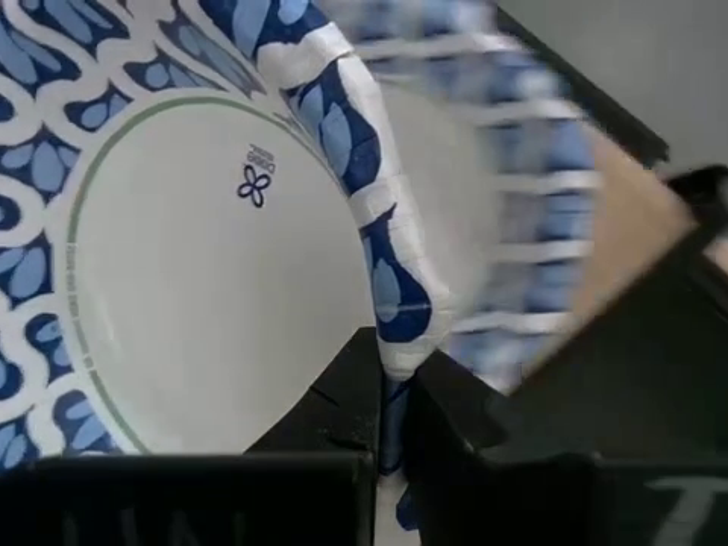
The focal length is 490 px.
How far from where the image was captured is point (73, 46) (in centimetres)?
13.6

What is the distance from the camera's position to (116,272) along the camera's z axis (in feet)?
0.541

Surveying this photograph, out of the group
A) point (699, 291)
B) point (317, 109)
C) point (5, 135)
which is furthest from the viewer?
point (699, 291)

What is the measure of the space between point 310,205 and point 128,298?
74 millimetres

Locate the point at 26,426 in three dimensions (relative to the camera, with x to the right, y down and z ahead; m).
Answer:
(-0.111, 0.051, 0.157)

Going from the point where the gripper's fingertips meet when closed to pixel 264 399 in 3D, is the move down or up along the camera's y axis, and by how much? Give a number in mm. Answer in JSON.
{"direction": "down", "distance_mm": 23}

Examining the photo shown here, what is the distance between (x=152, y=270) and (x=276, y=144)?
0.061 metres

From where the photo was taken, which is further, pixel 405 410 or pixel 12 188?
pixel 12 188

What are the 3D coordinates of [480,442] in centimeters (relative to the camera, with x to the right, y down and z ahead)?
(1.4, 2.1, 6.1)

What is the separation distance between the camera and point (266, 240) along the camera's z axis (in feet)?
0.499

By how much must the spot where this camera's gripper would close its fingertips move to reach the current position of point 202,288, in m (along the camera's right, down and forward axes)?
(-0.060, -0.013, 0.051)

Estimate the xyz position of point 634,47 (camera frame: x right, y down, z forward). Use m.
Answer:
(0.204, -0.170, 0.374)

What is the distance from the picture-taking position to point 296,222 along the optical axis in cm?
14.8

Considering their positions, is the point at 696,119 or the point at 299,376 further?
the point at 696,119

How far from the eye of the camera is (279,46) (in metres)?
0.084

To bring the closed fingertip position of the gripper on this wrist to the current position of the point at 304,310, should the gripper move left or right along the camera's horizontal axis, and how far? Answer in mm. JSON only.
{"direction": "left", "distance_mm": 26}

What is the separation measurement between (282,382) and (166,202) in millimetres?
69

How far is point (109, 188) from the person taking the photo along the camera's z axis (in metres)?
0.158

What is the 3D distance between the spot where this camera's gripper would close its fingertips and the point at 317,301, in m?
0.047

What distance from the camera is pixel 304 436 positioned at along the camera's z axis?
0.061m

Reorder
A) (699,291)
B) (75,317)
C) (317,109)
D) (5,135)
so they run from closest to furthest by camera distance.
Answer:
(317,109)
(5,135)
(75,317)
(699,291)

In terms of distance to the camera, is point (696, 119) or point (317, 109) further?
point (696, 119)

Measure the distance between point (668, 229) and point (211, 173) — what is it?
0.312 m

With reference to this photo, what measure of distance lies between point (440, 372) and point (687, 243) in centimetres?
32.0

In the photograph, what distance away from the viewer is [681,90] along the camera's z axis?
0.368 meters

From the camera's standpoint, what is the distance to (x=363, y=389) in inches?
2.96

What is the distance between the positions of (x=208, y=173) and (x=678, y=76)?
374 millimetres
